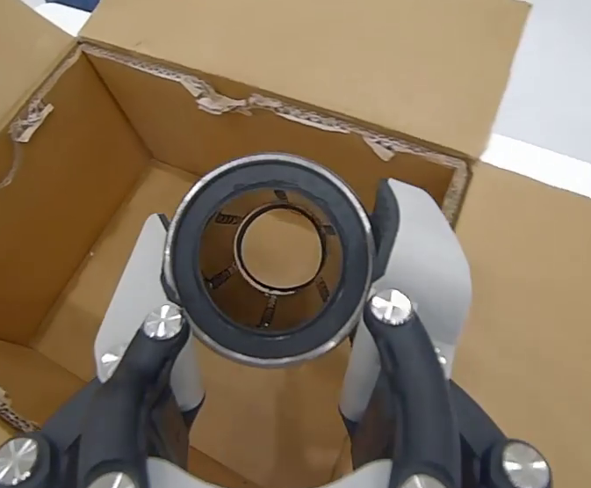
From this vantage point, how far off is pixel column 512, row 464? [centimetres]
roughly 7.2cm
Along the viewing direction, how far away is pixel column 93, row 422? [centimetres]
roughly 7.0cm
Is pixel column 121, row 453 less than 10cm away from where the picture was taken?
yep
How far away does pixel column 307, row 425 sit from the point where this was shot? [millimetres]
roughly 333mm
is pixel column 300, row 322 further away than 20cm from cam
nope
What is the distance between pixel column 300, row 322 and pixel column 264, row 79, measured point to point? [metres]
roughly 0.211m
